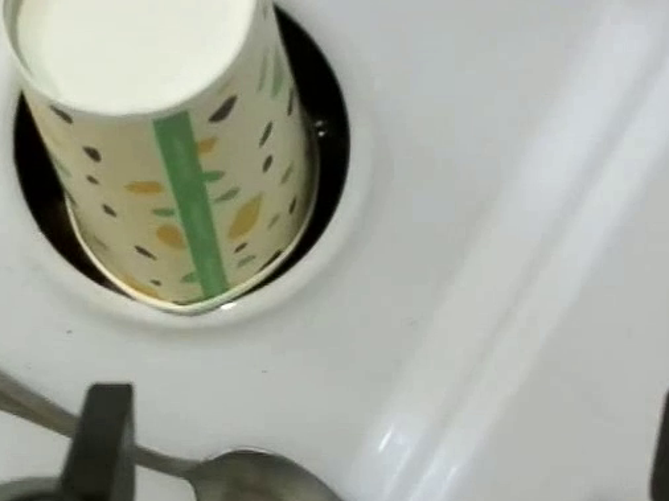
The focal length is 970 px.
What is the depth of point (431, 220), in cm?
30.1
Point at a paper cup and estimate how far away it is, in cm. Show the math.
Location: (139, 21)
Opposite edges: (40, 131), (287, 60)
Apparent size = √((287 − 40)² + (131 − 60)²) = 257 px
Actual size ≈ 6.2 cm
Depth = focal length × actual size / apparent size = 970 × 6.2 / 257 = 23.4 cm
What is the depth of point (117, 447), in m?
0.14
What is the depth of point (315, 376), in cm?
32.3
